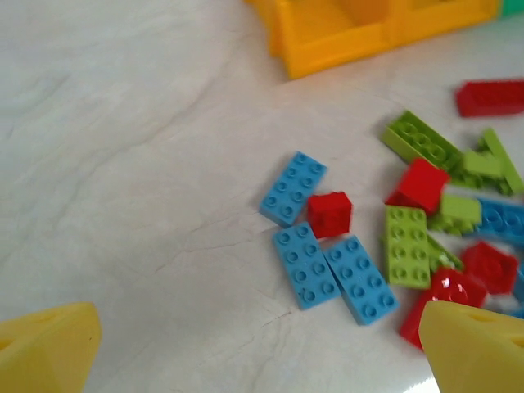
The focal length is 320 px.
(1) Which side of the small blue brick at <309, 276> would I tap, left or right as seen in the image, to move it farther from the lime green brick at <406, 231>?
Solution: right
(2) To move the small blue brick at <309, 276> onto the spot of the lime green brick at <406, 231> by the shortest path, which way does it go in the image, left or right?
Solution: right
